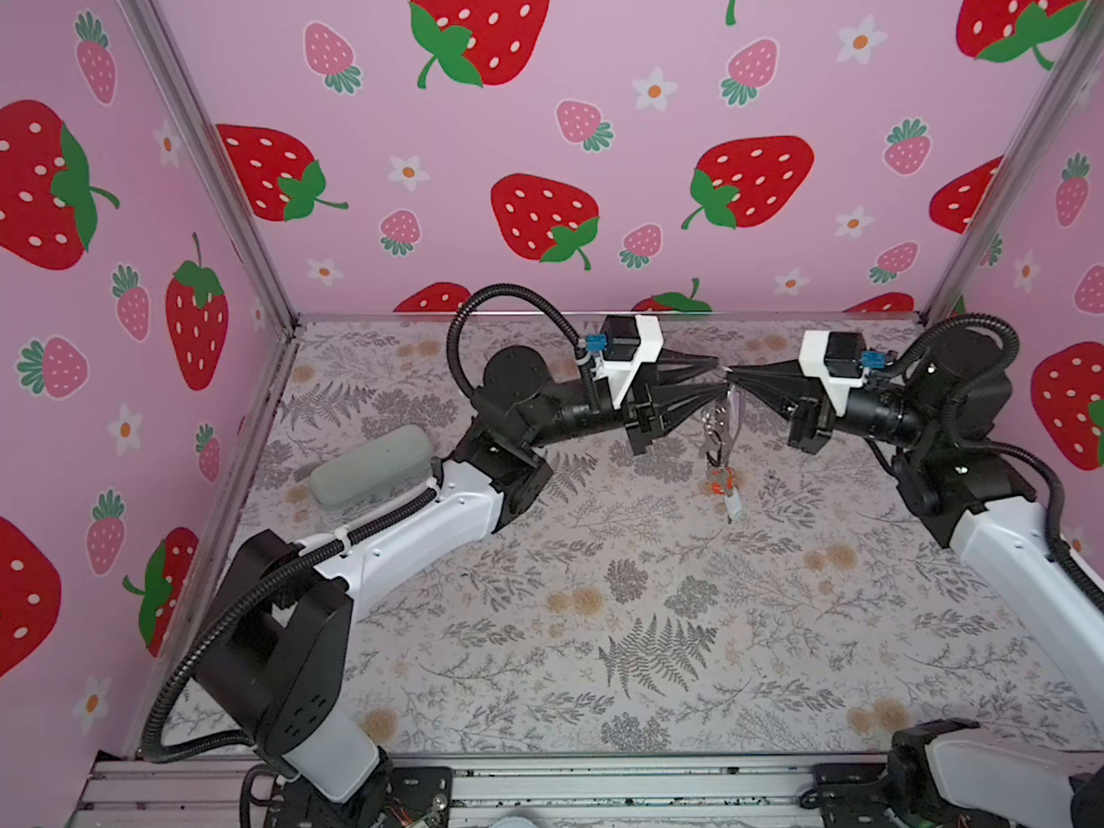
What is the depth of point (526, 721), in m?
0.818
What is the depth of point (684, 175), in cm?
106.5
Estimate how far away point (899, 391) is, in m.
0.620
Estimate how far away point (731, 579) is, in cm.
92.6
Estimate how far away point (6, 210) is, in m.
0.659
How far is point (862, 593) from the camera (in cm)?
91.6
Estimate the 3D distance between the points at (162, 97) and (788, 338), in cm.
102.7
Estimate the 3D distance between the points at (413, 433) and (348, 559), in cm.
57.1
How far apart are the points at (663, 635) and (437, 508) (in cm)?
45.2
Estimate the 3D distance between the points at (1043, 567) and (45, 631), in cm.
93.4
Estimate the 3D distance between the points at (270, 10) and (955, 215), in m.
1.063
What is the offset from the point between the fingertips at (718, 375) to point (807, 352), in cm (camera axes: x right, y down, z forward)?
5.4, -1.8, -9.1
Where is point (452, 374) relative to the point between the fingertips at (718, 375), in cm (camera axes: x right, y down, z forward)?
-24.0, 0.0, -9.5
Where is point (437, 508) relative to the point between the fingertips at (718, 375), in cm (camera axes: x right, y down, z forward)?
-25.1, 11.0, -10.1
